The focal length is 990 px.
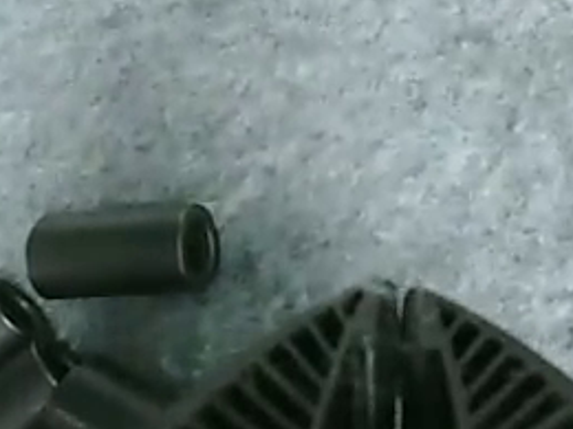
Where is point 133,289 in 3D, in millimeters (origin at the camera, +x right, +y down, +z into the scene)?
(-29, 14, 207)

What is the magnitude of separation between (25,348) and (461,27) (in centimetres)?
10.8

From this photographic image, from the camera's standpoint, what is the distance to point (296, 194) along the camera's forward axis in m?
0.210

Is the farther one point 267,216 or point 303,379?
point 267,216

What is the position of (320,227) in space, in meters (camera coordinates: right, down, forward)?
(0.007, 0.003, 0.206)

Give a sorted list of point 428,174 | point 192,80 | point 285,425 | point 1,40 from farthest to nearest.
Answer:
point 1,40 → point 192,80 → point 428,174 → point 285,425

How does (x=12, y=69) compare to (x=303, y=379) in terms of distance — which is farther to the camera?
(x=12, y=69)

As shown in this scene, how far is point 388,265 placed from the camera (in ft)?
0.649

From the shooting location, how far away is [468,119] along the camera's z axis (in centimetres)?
20.1

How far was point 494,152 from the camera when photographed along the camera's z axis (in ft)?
0.645

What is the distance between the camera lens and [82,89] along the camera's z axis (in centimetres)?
24.0

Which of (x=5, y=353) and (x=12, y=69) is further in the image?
(x=12, y=69)

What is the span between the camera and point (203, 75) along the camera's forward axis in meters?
0.229

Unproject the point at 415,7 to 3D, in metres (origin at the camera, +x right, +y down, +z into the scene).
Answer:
(0.028, -0.045, 0.215)

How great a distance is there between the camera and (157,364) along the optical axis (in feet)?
0.689

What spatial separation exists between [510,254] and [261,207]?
0.054m

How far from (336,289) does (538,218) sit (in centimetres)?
4.2

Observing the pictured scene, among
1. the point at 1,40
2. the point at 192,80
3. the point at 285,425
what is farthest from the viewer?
the point at 1,40

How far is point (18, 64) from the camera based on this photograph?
0.249m

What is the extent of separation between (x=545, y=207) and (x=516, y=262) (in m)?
0.012

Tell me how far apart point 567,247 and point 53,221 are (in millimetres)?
103

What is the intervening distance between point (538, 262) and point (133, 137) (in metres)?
0.096

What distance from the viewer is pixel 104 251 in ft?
0.676
